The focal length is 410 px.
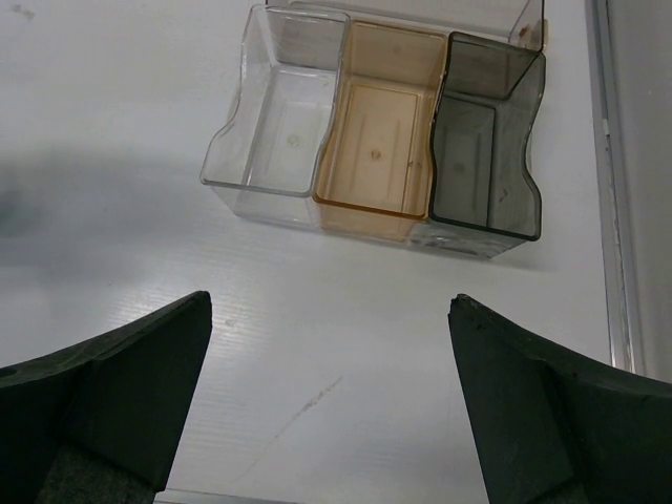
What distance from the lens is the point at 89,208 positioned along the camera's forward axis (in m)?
0.34

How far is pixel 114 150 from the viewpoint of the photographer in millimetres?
352

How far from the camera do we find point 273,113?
0.37m

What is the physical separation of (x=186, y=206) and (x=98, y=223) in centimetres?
7.2

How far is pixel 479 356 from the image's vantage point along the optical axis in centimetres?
11.6

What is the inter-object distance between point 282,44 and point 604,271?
337mm

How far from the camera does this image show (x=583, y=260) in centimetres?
34.1

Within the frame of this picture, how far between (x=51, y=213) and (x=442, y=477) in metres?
0.37

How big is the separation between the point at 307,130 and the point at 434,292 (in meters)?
0.18

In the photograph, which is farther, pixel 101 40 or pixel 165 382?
pixel 101 40

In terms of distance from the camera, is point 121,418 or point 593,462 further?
point 121,418

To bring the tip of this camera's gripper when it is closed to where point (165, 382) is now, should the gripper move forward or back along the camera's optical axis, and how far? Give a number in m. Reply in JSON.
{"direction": "back", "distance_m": 0.037}

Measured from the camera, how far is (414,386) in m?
0.31

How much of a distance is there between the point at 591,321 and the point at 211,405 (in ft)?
0.99

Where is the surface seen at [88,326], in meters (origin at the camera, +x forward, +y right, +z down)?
(0.312, -0.196, 0.059)

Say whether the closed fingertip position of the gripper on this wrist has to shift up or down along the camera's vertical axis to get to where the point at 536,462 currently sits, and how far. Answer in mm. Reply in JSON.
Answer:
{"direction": "down", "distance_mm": 23}

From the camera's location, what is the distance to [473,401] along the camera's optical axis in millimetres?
122

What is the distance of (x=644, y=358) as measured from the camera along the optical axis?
32.4 cm

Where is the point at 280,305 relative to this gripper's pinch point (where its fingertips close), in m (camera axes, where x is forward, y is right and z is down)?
(0.173, -0.044, 0.025)

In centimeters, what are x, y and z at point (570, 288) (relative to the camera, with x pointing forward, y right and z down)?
(33.4, 18.4, 3.2)

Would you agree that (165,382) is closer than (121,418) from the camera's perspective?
No

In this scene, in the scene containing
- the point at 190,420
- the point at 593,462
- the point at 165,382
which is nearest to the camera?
the point at 593,462

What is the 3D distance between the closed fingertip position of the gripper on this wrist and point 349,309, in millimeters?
176

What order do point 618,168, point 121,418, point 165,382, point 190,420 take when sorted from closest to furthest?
1. point 121,418
2. point 165,382
3. point 190,420
4. point 618,168

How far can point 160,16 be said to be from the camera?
0.39 meters

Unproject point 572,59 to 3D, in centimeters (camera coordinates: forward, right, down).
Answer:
(39.6, 22.1, -18.4)

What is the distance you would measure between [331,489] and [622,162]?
37.2 centimetres
